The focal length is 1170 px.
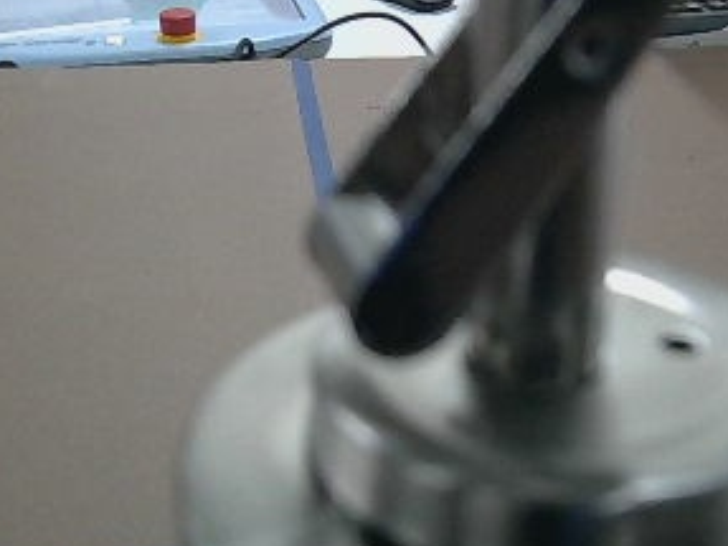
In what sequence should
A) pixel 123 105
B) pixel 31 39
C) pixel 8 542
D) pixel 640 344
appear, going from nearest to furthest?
pixel 640 344
pixel 8 542
pixel 123 105
pixel 31 39

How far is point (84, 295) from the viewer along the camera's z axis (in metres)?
0.435

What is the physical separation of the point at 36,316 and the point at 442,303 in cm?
30.6

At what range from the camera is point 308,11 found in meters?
0.979

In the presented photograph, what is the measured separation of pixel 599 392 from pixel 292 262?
12.10 inches

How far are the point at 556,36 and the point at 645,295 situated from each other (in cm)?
5.8

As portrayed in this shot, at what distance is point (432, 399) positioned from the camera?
0.518 feet

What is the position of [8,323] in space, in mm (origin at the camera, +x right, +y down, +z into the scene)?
(-126, 18, 417)

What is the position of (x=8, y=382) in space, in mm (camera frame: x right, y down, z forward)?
(-116, 36, 385)

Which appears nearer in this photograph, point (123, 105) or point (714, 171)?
point (714, 171)

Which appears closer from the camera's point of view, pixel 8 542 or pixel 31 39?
pixel 8 542

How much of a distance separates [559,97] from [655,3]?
15 mm

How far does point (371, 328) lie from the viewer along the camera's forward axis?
146 millimetres

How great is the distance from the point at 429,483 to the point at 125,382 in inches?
9.95

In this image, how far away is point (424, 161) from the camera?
0.517 ft

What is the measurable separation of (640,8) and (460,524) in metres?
0.066

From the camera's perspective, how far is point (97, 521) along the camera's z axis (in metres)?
0.326

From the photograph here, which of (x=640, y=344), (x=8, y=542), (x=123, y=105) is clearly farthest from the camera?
(x=123, y=105)

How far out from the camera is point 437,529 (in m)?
0.149

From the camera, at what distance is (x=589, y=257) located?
152 mm

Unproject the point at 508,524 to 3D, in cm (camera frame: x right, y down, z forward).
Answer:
(1.8, 3.1, 14.4)

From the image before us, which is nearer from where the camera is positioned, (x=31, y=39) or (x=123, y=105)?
(x=123, y=105)

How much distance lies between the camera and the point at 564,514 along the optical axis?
14.3 cm
